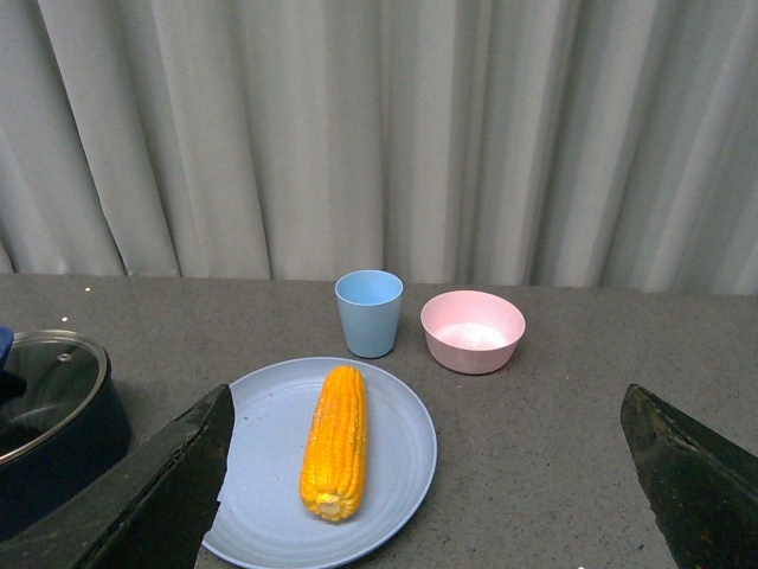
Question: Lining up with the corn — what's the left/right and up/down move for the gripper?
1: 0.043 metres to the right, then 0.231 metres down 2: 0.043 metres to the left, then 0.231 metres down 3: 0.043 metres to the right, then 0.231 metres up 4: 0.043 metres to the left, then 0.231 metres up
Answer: 2

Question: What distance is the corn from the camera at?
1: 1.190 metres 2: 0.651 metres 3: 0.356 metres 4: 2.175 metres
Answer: 3

